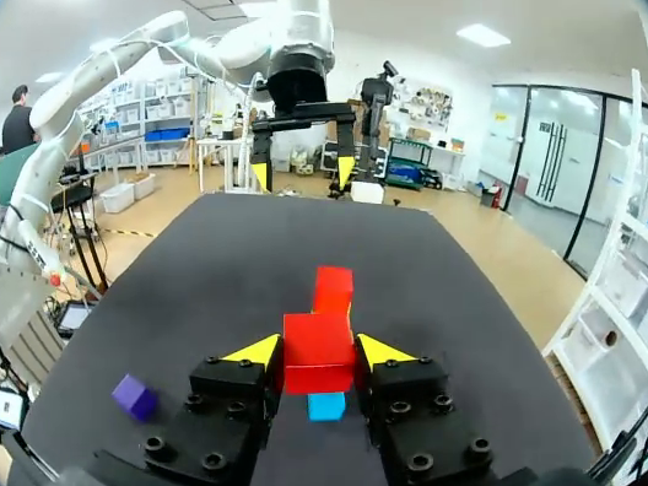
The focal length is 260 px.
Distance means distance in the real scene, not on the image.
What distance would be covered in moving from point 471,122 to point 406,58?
1712 millimetres

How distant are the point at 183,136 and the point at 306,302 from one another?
4.378 m

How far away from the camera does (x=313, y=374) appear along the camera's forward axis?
9.9 centimetres

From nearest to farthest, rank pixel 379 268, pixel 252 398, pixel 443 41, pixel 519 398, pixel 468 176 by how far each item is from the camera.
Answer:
1. pixel 252 398
2. pixel 519 398
3. pixel 379 268
4. pixel 443 41
5. pixel 468 176

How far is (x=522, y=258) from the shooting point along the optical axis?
7.238 ft

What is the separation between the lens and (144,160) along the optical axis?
336.3 centimetres

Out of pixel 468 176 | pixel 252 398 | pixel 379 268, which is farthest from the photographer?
pixel 468 176

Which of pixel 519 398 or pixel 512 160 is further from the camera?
pixel 512 160

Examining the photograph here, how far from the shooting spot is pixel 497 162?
3.893m

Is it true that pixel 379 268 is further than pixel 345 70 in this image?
No

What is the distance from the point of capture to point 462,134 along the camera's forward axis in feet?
13.363

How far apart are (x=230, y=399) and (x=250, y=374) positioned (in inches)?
0.41

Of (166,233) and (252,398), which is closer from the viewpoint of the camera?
(252,398)

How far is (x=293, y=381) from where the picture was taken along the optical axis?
0.328 feet

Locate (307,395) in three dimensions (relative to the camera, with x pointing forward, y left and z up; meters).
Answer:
(0.227, 0.017, -0.153)

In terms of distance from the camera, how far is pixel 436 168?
4.366 m

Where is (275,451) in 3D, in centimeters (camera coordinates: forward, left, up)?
(17.1, 4.3, -18.2)

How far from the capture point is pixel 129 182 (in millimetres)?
2470

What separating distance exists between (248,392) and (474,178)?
5519mm

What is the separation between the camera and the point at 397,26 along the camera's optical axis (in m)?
3.171

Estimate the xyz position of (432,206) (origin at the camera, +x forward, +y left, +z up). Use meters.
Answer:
(3.270, -1.461, 0.491)

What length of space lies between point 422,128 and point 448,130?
1.751 feet

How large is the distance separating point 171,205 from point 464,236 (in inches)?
124.87
